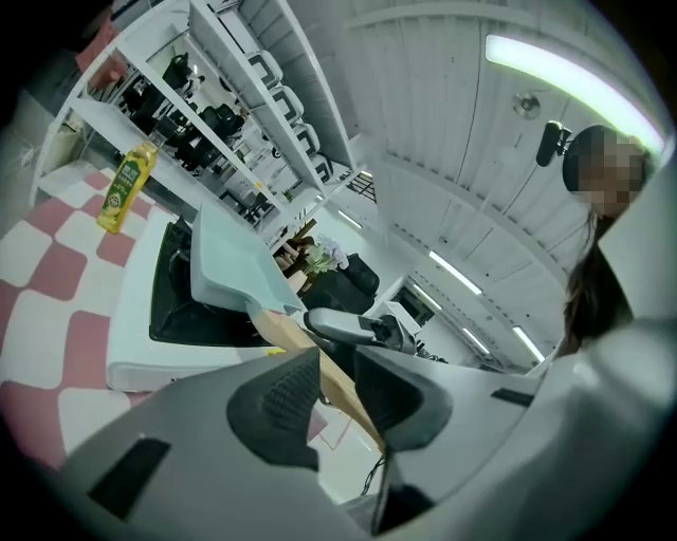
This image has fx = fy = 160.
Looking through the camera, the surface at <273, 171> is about 3.74 m away.
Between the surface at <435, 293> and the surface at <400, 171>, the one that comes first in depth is the surface at <400, 171>.
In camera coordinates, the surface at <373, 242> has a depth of 4.98 m.
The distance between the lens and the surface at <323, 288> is 1.17 m.
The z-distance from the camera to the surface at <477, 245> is 2.15 m.
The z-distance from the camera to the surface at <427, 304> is 4.91 m.
